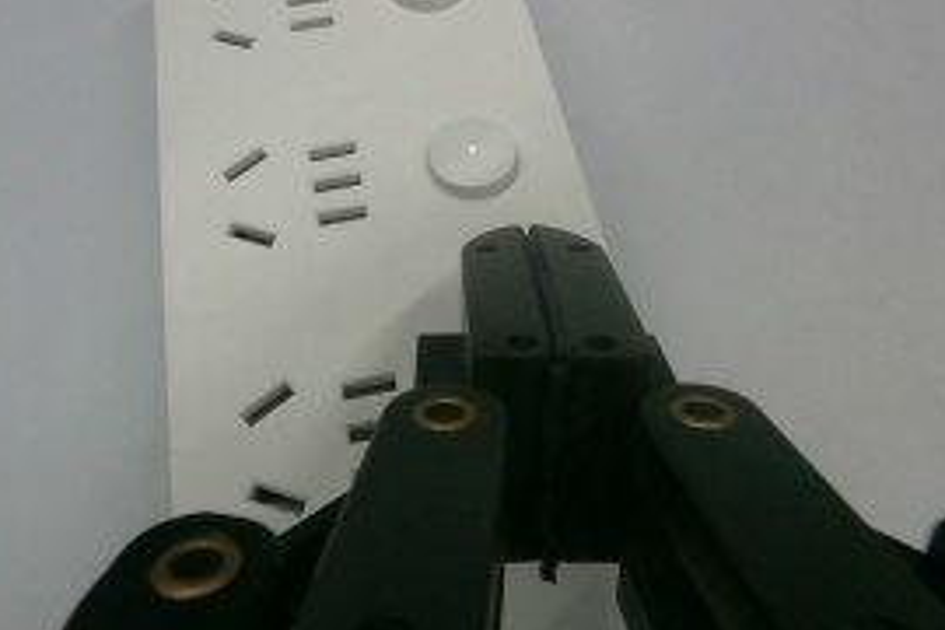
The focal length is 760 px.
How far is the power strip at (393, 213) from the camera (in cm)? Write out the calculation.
Actual span ≈ 6.9 cm
Edge pixels: (162, 222), (588, 206)
Apparent span = sqrt((588 - 162)^2 + (222 - 206)^2) = 426 px
Distance from the camera = focal length * actual span / apparent span = 760 * 6.9 / 426 = 12.3 cm
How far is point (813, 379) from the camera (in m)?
0.139
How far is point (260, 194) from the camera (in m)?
0.124
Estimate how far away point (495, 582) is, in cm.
5.9
